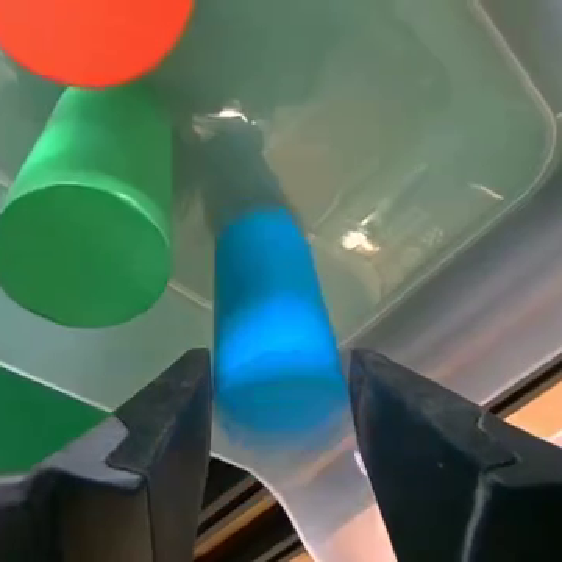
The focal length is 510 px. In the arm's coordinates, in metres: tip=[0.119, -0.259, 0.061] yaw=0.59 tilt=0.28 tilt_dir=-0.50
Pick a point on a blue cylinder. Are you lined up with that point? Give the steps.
Blue cylinder: pixel (267, 337)
Where the gripper would land: (290, 370)
Gap right in the image ~ -0.005 m
Gap up in the image ~ 0.008 m
Image right, in the arm's axes = (cos(yaw), sin(yaw)) = (cos(0.59), sin(0.59)) = (0.831, 0.556)
Image up, in the arm's axes = (-sin(yaw), cos(yaw)) = (-0.556, 0.831)
Move = gap right * image right + gap up * image up = -0.005 * (0.831, 0.556) + 0.008 * (-0.556, 0.831) = (-0.009, 0.004) m
Target = tip + move = (0.119, -0.259) + (-0.009, 0.004) = (0.110, -0.255) m
Distance to move = sqrt((-0.009)**2 + 0.004**2) = 0.010 m
Lined up (within 0.02 m)? 0.010 < 0.02, so yes
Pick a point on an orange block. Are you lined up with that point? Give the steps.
Orange block: pixel (88, 36)
Where the gripper would land: (290, 370)
Gap right in the image ~ -0.032 m
Gap up in the image ~ 0.066 m
Image right, in the arm's axes = (cos(yaw), sin(yaw)) = (cos(0.59), sin(0.59)) = (0.831, 0.556)
Image up, in the arm's axes = (-sin(yaw), cos(yaw)) = (-0.556, 0.831)
Move = gap right * image right + gap up * image up = -0.032 * (0.831, 0.556) + 0.066 * (-0.556, 0.831) = (-0.063, 0.037) m
Target = tip + move = (0.119, -0.259) + (-0.063, 0.037) = (0.056, -0.222) m
Distance to move = sqrt((-0.063)**2 + 0.037**2) = 0.073 m
Lined up (within 0.02 m)? 0.073 >= 0.02, so no
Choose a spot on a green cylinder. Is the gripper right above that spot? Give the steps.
Green cylinder: pixel (88, 211)
Where the gripper would land: (290, 370)
Gap right in the image ~ -0.037 m
Gap up in the image ~ 0.039 m
Image right, in the arm's axes = (cos(yaw), sin(yaw)) = (cos(0.59), sin(0.59)) = (0.831, 0.556)
Image up, in the arm's axes = (-sin(yaw), cos(yaw)) = (-0.556, 0.831)
Move = gap right * image right + gap up * image up = -0.037 * (0.831, 0.556) + 0.039 * (-0.556, 0.831) = (-0.052, 0.012) m
Target = tip + move = (0.119, -0.259) + (-0.052, 0.012) = (0.067, -0.247) m
Distance to move = sqrt((-0.052)**2 + 0.012**2) = 0.053 m
Lined up (within 0.02 m)? 0.053 >= 0.02, so no
